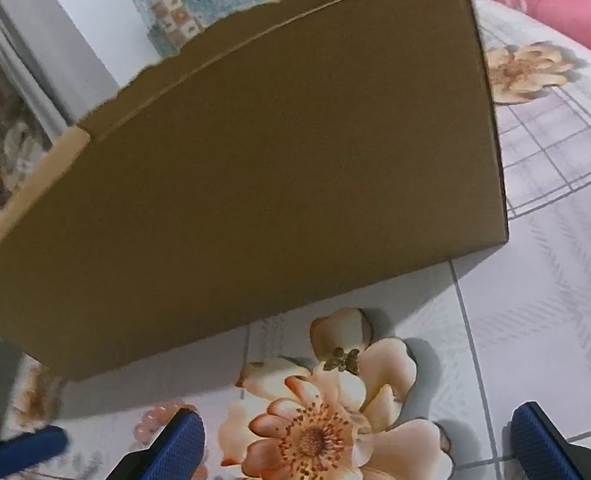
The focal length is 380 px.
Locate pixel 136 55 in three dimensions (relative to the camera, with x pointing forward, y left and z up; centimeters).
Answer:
(178.8, 89.0, 102.6)

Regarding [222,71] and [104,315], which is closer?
[222,71]

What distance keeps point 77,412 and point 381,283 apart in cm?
22.0

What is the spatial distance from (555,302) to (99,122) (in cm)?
38.1

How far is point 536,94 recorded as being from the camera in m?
0.183

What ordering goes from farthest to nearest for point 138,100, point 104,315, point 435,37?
1. point 138,100
2. point 104,315
3. point 435,37

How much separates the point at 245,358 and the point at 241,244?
0.059 m

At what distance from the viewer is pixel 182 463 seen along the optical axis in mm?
90

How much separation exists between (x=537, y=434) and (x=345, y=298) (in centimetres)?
10.1

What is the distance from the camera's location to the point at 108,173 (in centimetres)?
11.5

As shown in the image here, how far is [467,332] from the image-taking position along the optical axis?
0.125m

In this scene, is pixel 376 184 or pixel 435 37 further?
pixel 376 184

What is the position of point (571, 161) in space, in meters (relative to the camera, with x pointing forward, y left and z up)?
(0.142, -0.124, 0.043)

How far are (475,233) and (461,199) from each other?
0.065 feet

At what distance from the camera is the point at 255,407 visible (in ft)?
0.489

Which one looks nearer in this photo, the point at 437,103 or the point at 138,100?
the point at 437,103

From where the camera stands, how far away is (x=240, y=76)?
96 mm

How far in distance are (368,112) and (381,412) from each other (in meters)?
0.099

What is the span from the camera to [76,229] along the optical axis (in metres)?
0.132

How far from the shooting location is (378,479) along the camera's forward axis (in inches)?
4.14

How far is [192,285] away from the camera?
0.521 feet

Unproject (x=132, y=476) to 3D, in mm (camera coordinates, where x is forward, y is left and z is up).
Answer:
(72, 41, -52)

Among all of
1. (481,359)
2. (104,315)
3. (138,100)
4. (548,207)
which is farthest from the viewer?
(138,100)
